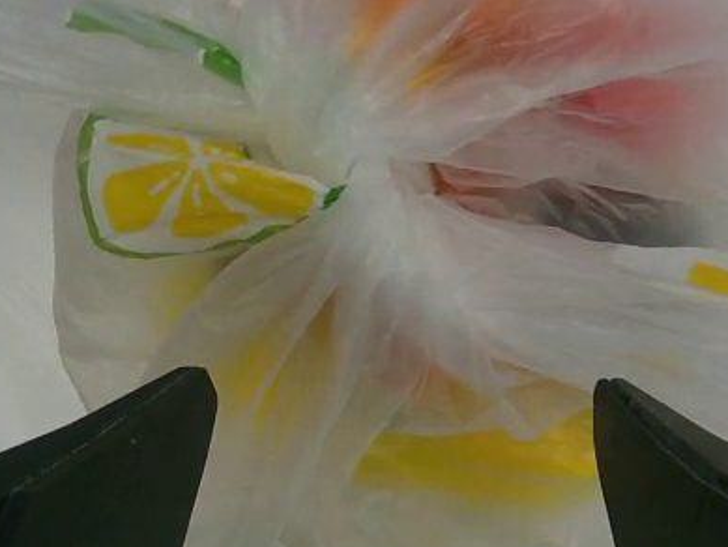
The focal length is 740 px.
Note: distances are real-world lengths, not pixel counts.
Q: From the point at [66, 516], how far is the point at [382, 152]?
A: I'd say 10.6 cm.
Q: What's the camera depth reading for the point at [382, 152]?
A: Roughly 17.2 cm.
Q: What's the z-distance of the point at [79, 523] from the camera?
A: 9.6 cm.
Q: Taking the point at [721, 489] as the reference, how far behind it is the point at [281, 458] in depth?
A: That's about 11.5 cm.
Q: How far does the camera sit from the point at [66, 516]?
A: Somewhere near 9.3 cm.
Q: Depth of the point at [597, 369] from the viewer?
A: Roughly 18.0 cm.
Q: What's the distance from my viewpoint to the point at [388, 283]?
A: Close to 18.2 cm.
